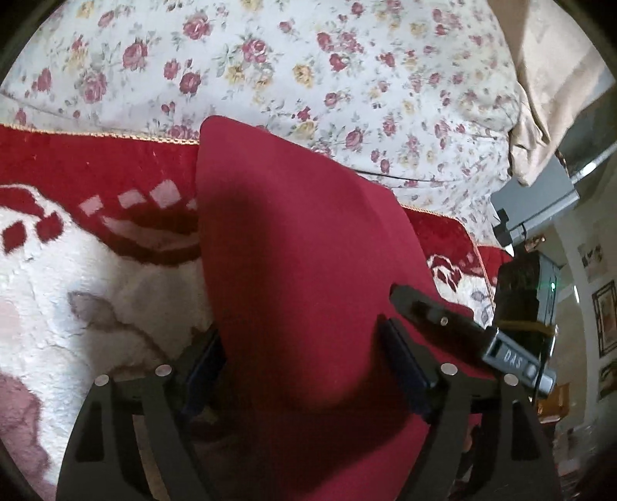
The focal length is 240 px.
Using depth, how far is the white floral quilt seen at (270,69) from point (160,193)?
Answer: 151 millimeters
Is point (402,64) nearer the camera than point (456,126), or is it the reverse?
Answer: point (402,64)
